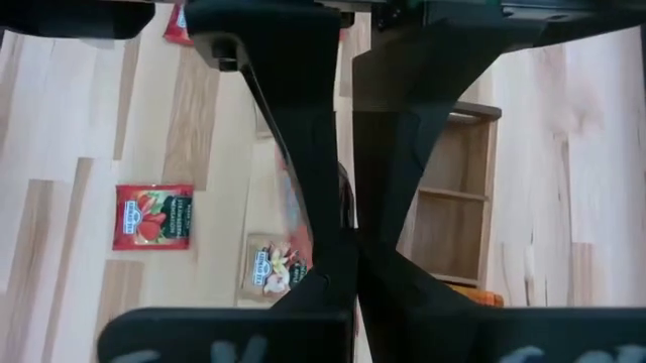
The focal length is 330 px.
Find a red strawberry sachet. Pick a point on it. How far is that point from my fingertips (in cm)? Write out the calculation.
Where the fingertips would meet: at (356, 239), depth: about 10.9 cm
Red strawberry sachet: at (153, 206), depth: about 32.8 cm
Forward = object depth - fingertip depth = 32.8 - 10.9 = 21.9 cm
Right of the fingertips: about -18.2 cm
Down from the fingertips: about 0.4 cm
Distance = sqrt(forward^2 + right^2 + down^2) = sqrt(21.9^2 + (-18.2)^2 + 0.4^2) = 28.5 cm
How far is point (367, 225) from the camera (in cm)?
10.4
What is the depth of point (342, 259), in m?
0.081
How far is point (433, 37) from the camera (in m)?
0.073
